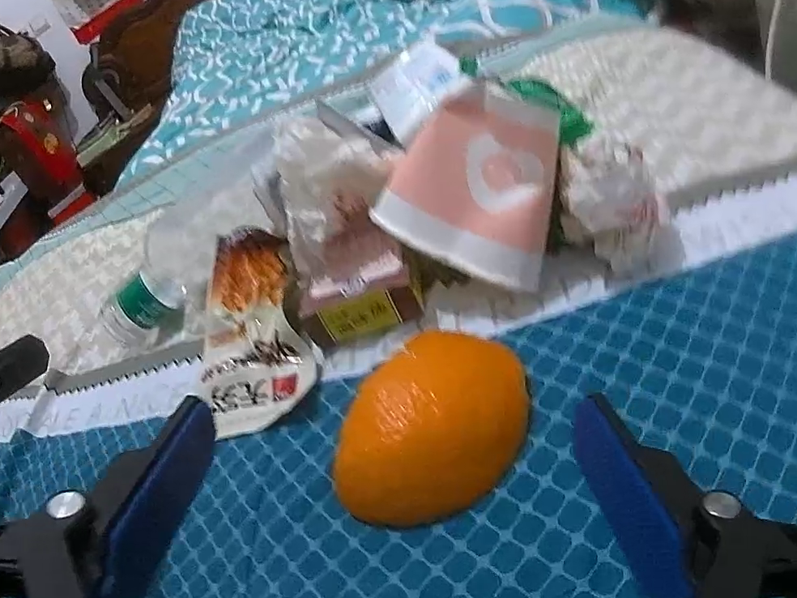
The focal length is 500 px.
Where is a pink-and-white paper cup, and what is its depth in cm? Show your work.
Pixel: (479, 192)
Opposite edges: (446, 264), (525, 100)
Span in the image = sqrt((525 - 446)^2 + (264 - 100)^2) = 182 px
True span: about 8.3 cm
Depth = focal length * true span / span in the image = 500 * 8.3 / 182 = 22.8 cm
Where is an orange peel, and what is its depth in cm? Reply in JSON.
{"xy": [432, 427], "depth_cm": 17.3}
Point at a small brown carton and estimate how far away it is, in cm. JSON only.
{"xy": [361, 297], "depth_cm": 24.2}
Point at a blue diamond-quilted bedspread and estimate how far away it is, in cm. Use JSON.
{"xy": [758, 403], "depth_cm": 14.8}
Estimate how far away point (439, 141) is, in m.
0.229
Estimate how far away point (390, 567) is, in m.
0.161
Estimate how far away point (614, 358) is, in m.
0.191
